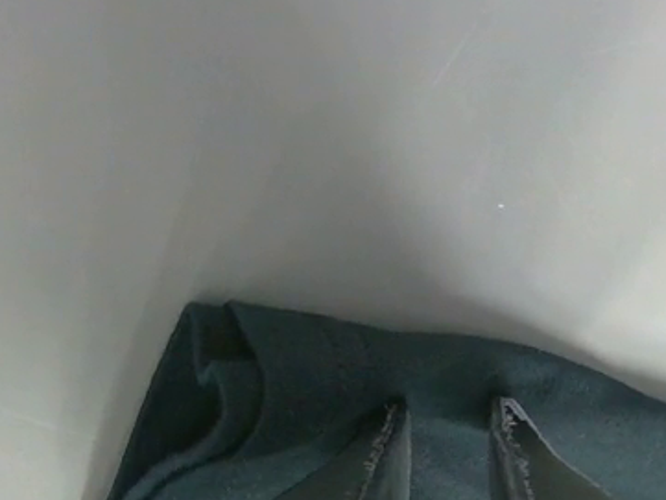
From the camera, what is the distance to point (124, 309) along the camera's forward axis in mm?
131

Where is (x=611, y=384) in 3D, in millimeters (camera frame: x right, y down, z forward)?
(62, 30, 151)

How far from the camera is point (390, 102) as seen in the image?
12.0 cm

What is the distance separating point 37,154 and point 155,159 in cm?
1.7

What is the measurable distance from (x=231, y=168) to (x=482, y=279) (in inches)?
2.01

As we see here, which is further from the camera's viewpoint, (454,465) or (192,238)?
(454,465)

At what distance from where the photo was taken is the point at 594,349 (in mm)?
150

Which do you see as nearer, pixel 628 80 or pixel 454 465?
pixel 628 80

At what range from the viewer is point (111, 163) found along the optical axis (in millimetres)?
120

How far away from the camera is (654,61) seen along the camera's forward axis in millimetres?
123

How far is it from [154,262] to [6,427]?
0.044 meters

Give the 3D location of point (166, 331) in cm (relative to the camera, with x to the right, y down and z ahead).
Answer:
(-2.9, 1.5, 13.4)

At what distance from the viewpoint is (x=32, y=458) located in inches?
5.58

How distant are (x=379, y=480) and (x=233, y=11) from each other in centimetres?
7.1

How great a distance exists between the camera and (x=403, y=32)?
4.58 inches

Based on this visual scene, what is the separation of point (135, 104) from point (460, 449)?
0.091 meters

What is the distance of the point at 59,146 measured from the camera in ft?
0.387

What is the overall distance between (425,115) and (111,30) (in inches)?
1.91

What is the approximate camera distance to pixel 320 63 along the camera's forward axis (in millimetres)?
117

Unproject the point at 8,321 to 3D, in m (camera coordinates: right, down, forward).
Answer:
(-0.054, 0.012, 0.129)
